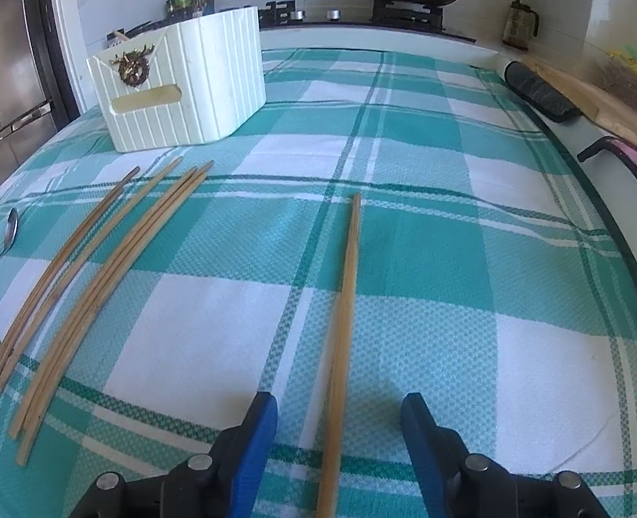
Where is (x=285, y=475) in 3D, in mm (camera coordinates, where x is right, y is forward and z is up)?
(-13, 98, -77)

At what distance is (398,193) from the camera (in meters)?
0.210

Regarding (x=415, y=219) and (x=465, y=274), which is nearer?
(x=465, y=274)

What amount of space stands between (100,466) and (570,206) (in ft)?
1.119

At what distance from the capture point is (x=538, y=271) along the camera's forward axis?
0.158 m

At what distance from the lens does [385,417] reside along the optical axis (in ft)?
0.367

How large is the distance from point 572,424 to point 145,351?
0.203 m

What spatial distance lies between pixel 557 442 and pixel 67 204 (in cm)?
40.5

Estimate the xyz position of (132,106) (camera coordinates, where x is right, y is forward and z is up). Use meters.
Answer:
(-0.184, 0.260, 0.160)

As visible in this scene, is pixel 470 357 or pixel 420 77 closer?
pixel 470 357

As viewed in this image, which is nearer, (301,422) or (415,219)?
(301,422)

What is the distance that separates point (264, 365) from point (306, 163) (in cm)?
16.1

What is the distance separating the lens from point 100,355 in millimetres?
135

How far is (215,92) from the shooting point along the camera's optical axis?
25.4 centimetres

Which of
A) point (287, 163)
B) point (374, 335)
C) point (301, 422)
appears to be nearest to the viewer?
point (301, 422)

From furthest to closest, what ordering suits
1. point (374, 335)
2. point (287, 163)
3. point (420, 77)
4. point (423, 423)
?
1. point (420, 77)
2. point (287, 163)
3. point (374, 335)
4. point (423, 423)

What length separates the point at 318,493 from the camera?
0.093 metres

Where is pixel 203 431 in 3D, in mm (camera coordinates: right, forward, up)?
(-47, 111, -67)

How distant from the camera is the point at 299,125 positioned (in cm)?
29.6

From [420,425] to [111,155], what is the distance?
0.393 meters

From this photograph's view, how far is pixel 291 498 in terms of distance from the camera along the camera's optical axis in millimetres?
92

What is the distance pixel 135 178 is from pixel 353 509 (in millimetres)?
293

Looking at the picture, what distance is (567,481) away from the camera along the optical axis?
49mm
